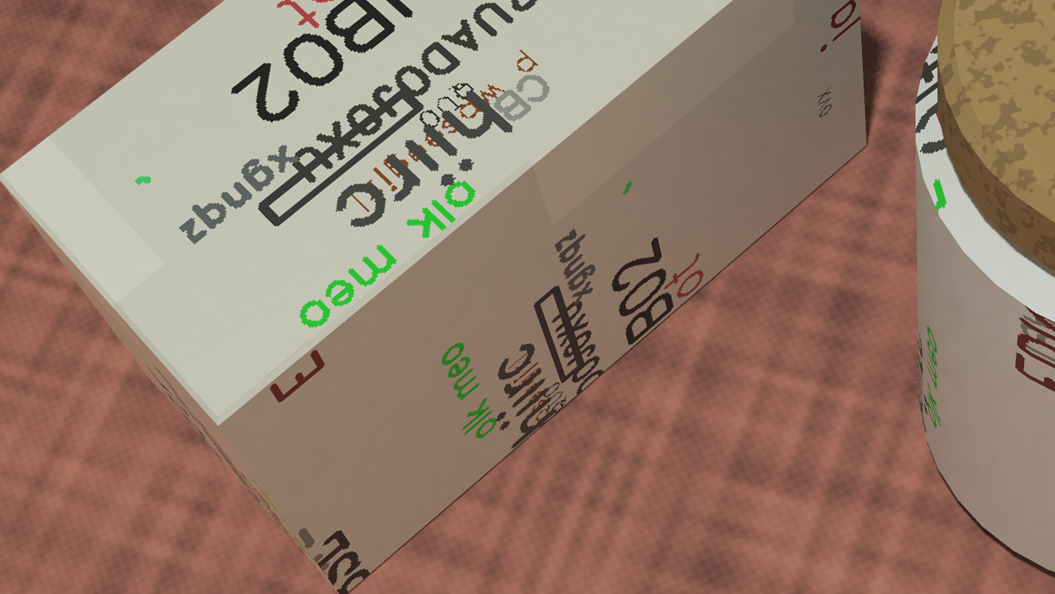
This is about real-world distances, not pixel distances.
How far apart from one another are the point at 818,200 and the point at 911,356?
36 mm

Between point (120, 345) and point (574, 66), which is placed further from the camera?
point (120, 345)

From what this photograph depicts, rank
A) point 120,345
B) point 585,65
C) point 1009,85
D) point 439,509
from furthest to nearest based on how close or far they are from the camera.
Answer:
point 120,345 → point 439,509 → point 585,65 → point 1009,85

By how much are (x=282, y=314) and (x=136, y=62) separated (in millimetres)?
137

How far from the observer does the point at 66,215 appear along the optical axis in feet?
1.004

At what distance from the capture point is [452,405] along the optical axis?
327mm

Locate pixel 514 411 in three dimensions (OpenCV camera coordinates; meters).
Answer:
(-0.002, 0.020, 0.343)

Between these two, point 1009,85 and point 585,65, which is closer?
point 1009,85

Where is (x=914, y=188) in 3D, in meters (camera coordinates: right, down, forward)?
(0.070, -0.020, 0.364)

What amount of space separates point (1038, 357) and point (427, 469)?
0.369ft

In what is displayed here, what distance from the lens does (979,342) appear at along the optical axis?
0.274 meters

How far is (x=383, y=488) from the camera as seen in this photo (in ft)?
1.080

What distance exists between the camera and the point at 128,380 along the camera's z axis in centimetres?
37.4

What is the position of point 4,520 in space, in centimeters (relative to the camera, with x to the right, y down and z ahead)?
(-9.4, 4.0, 36.4)

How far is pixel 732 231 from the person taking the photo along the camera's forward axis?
1.165ft

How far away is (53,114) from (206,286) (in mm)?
127

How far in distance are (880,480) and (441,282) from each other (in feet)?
0.289

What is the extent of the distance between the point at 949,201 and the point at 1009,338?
0.020m

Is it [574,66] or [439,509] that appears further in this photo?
[439,509]

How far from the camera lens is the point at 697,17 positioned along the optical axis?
30.3cm

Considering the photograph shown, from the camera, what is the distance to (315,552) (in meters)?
0.328

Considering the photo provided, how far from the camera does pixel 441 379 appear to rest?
1.047ft

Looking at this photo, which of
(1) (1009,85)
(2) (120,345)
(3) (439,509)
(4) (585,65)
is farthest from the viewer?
(2) (120,345)
